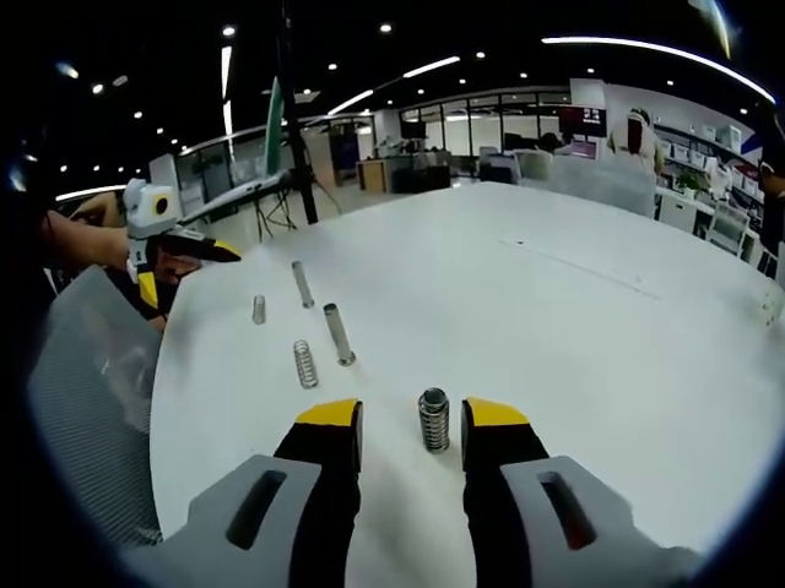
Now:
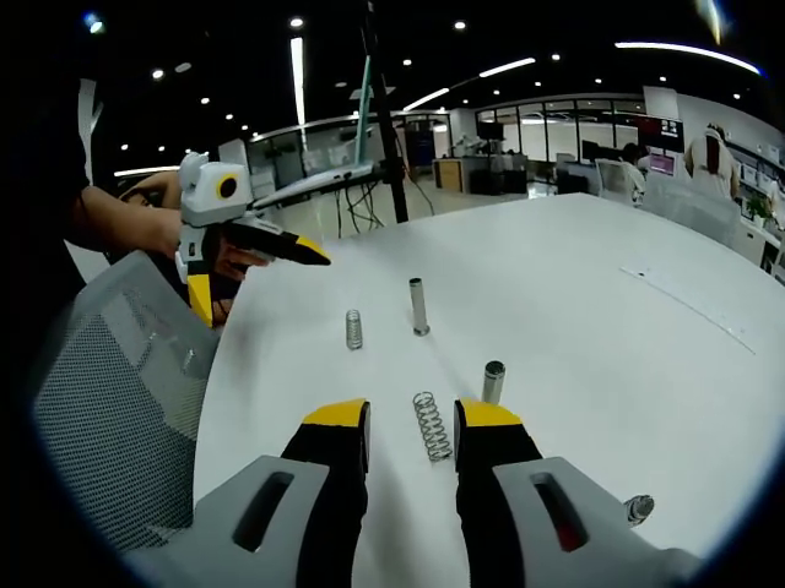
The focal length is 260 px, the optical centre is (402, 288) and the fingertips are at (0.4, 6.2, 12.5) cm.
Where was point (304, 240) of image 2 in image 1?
[221, 243]
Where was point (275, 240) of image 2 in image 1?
[198, 246]
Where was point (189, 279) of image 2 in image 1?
[140, 277]
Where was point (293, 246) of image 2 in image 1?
[212, 248]
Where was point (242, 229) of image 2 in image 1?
[173, 239]
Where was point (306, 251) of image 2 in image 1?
[222, 251]
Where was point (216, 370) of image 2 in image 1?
[161, 367]
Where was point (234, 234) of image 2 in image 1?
[168, 243]
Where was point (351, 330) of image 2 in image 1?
[257, 311]
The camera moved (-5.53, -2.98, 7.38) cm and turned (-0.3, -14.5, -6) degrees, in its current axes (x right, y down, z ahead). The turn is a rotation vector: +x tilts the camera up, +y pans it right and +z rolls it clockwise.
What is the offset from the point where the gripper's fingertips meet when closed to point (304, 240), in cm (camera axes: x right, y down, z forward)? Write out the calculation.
Match in image 1: (221, 243)
Lens distortion: too large to triangulate
Depth ≈ 28.7 cm
Right of the camera ≈ -11.5 cm
Down from the camera ≈ -5.6 cm
From the fingertips = (right, down, depth) - fingertips = (-11.5, -5.6, 28.7) - (0.4, 6.2, 12.5) = (-11.9, -11.8, 16.2) cm
Between the fingers? no
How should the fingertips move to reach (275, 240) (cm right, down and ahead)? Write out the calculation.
Match in image 1: (198, 246)
Lens distortion: too large to triangulate
Depth ≈ 26.8 cm
Right of the camera ≈ -14.6 cm
Down from the camera ≈ -5.5 cm
From the fingertips = (right, down, depth) - fingertips = (-14.6, -5.5, 26.8) - (0.4, 6.2, 12.5) = (-15.0, -11.7, 14.3) cm
Between the fingers? no
